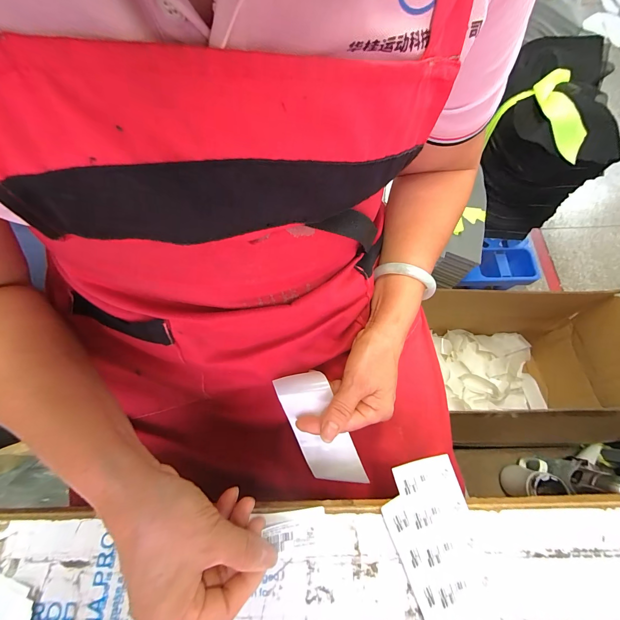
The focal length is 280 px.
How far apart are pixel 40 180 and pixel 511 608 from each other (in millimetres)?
412

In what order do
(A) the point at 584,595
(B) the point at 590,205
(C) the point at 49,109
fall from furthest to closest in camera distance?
1. (B) the point at 590,205
2. (A) the point at 584,595
3. (C) the point at 49,109

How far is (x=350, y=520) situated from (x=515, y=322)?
97.7 centimetres

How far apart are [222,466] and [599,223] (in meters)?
1.677

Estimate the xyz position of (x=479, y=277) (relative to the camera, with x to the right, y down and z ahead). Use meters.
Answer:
(0.628, -0.121, 1.053)

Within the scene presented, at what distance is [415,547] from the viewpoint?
234 mm

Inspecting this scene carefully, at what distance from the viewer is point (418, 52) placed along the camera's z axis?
154 millimetres

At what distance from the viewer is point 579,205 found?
1.222 metres

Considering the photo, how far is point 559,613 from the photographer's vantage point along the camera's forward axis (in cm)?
22.0

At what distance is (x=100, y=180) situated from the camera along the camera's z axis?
0.138m

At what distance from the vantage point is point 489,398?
0.944 m

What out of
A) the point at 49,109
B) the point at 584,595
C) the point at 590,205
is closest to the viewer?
the point at 49,109

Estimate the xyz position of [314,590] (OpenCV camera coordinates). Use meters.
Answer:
(0.003, 0.228, 0.231)

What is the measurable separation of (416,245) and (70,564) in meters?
0.428

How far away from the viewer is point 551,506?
25.2cm

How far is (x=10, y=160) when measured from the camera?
4.91 inches

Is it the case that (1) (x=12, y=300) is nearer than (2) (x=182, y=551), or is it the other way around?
(2) (x=182, y=551)

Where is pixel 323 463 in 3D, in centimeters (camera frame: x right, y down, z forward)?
(1.4, 15.9, 29.4)

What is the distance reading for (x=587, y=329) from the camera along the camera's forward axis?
0.776 m

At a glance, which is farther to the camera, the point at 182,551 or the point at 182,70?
the point at 182,551

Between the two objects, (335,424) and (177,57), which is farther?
(335,424)

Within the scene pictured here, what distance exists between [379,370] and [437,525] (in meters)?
0.134

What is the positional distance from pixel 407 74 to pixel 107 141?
154 mm
